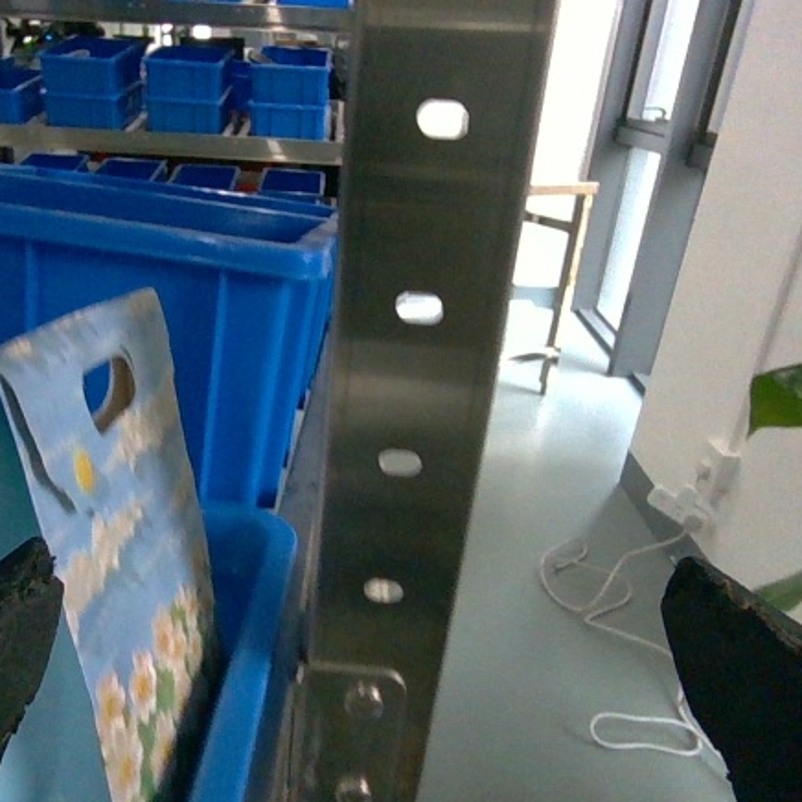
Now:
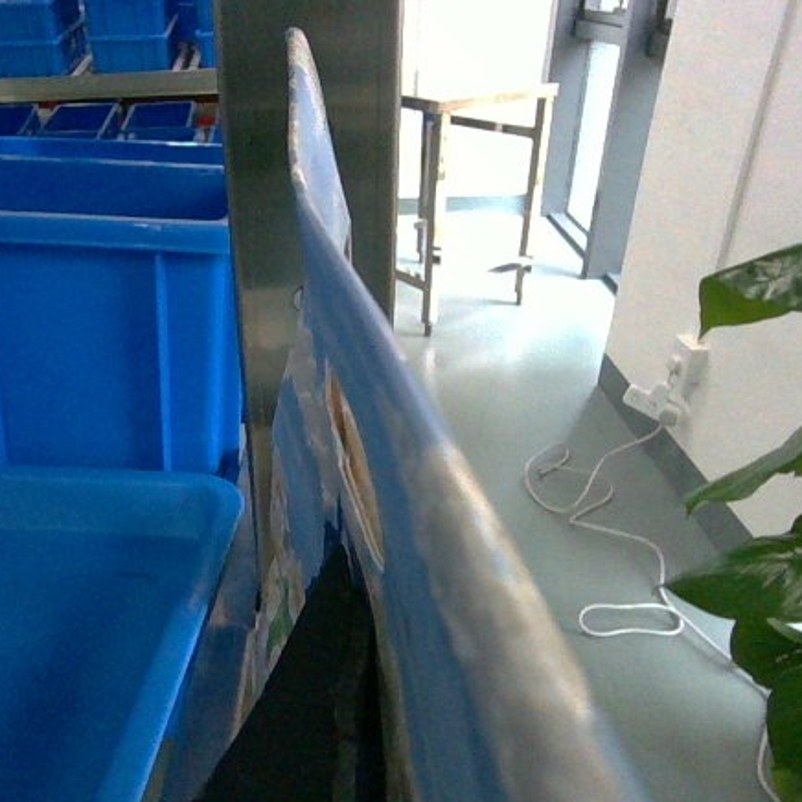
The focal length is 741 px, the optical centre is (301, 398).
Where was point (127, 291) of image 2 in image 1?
[185, 306]
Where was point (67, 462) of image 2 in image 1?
hidden
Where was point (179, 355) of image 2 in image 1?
[230, 380]
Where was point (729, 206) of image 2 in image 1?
[769, 314]
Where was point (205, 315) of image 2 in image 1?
[263, 340]
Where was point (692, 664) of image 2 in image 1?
[711, 790]
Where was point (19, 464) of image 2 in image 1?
hidden
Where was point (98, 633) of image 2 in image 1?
hidden
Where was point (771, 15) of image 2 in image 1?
out of view
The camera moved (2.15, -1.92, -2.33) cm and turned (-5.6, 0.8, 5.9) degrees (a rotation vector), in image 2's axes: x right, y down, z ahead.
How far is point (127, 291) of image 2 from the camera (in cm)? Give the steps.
Same point in image 1: (185, 306)
Lens distortion: small
Corrected for the turn = (185, 306) rotated by (5.6, -0.8, -5.9) degrees = (160, 244)
Shift in y = 244 - 291 = -47 px
Pixels from centre = 244 - 398 = -154 px
Depth = (focal length * move down - pixels from centre * move ahead) / shift = (741 * (-1.92) - (-154) * (-2.33)) / (-47) = (-1422.72 - 358.82) / (-47) = -1781.54 / (-47) = 37.9 cm
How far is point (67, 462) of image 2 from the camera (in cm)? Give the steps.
Same point in image 1: hidden, so can't triangulate
Depth ≈ 42.6 cm
